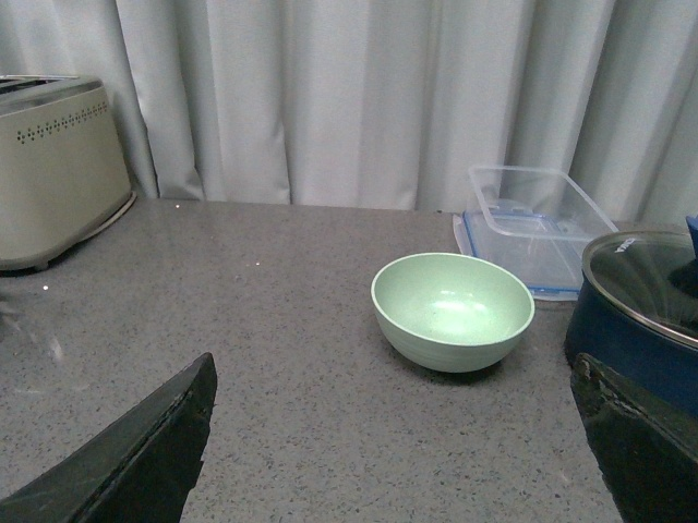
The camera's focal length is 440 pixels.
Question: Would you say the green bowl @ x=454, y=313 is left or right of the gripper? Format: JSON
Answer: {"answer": "right"}

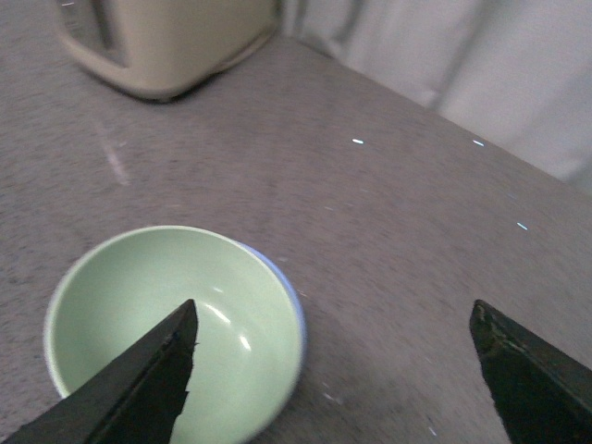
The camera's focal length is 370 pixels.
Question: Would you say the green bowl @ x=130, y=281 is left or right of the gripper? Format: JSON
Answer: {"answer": "left"}

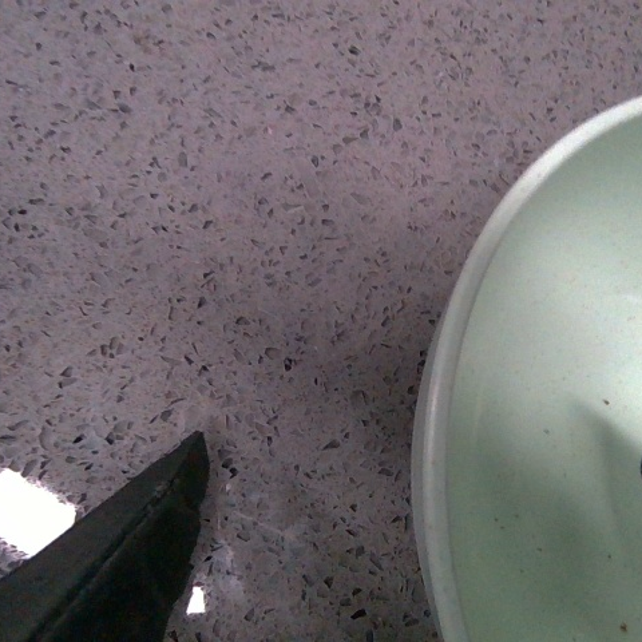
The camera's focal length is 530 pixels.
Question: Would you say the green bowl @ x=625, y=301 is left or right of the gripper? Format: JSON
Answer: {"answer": "right"}

